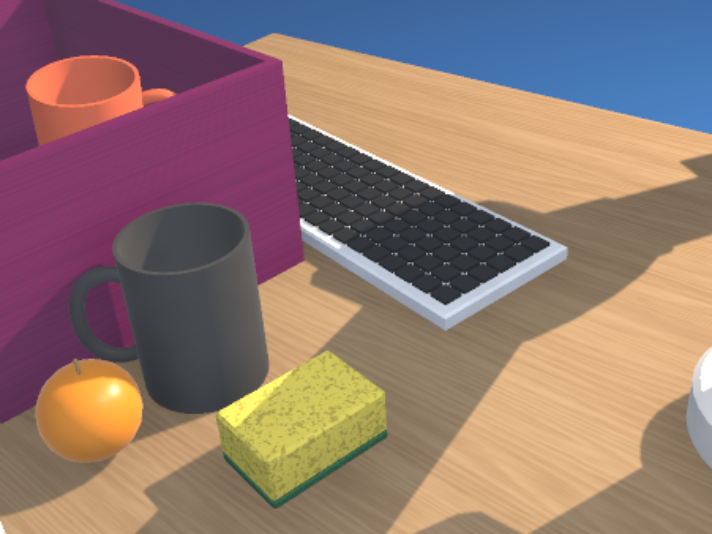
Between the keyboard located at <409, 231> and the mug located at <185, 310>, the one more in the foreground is the mug.
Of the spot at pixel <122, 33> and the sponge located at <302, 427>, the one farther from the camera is the spot at pixel <122, 33>.
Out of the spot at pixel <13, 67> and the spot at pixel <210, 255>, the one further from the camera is the spot at pixel <13, 67>.
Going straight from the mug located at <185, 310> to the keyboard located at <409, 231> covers 9.5 inches.
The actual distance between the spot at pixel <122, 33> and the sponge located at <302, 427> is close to 17.1 inches.
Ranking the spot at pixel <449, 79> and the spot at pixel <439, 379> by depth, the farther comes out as the spot at pixel <449, 79>.
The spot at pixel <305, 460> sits 20.3 inches from the camera.
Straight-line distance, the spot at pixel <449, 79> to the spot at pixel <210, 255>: 19.7 inches.
